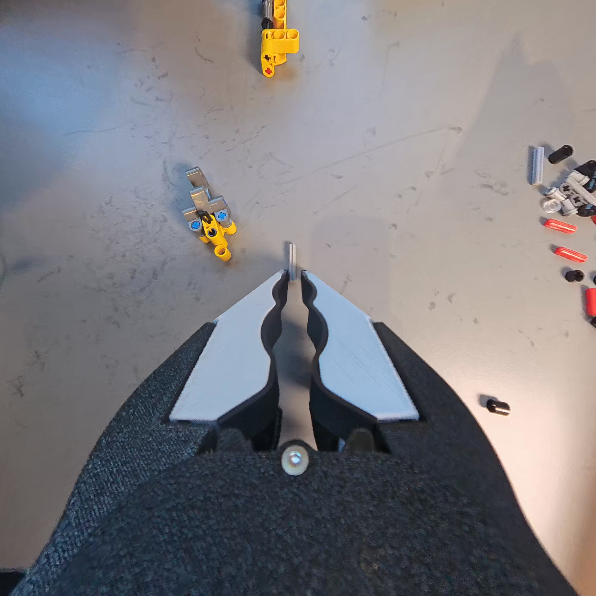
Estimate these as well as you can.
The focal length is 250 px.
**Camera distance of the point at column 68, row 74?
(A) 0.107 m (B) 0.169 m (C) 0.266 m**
B

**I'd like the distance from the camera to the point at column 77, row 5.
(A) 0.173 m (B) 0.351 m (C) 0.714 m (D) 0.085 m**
A

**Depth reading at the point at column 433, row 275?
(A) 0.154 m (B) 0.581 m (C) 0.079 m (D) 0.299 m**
A

